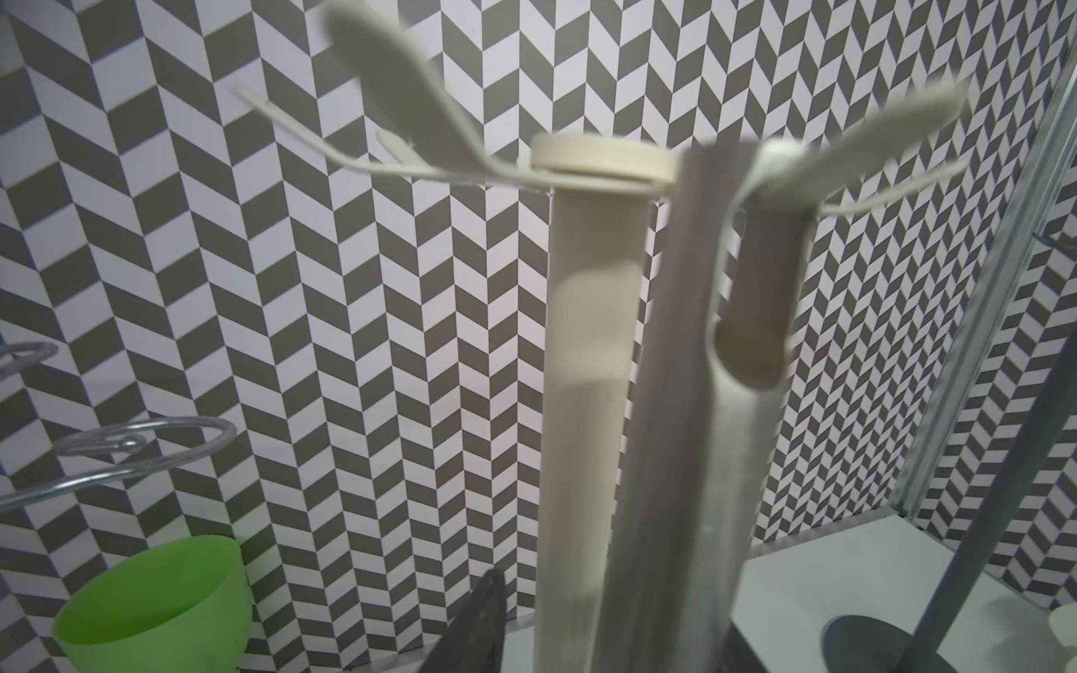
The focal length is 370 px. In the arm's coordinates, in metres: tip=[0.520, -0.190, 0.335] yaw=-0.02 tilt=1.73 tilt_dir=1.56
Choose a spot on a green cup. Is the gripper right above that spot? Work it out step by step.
Green cup: pixel (157, 600)
Spot straight below the gripper: (566, 589)
Offset right in the picture ≈ -0.290 m
Offset up in the picture ≈ 0.136 m, ignoring height (the point only appears below the landing spot because of the viewpoint)
Picture right, in the arm's axes = (cos(yaw), sin(yaw)) = (cos(-0.02), sin(-0.02)) = (1.000, -0.020)
Picture up, in the arm's axes = (-sin(yaw), cos(yaw)) = (0.020, 1.000)
Move = offset right × picture right + offset up × picture up = -0.290 × (1.000, -0.020) + 0.136 × (0.020, 1.000) = (-0.287, 0.142) m
New position = tip + move = (0.520, -0.190) + (-0.287, 0.142) = (0.233, -0.048) m
Length of the move = √((-0.287)² + 0.142²) = 0.320 m
Lined up (within 0.02 m)? 0.320 ≥ 0.02, so no
